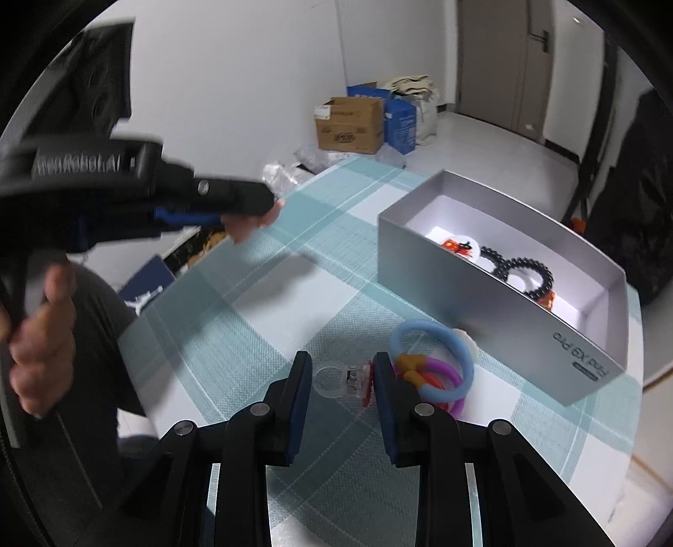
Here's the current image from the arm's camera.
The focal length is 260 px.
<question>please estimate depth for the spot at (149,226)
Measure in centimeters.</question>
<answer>approx. 12.4 cm</answer>
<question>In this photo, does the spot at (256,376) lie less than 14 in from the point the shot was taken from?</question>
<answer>yes</answer>
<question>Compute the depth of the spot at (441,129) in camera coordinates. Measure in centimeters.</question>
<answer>approx. 153.4 cm</answer>
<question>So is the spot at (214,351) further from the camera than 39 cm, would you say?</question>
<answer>no</answer>
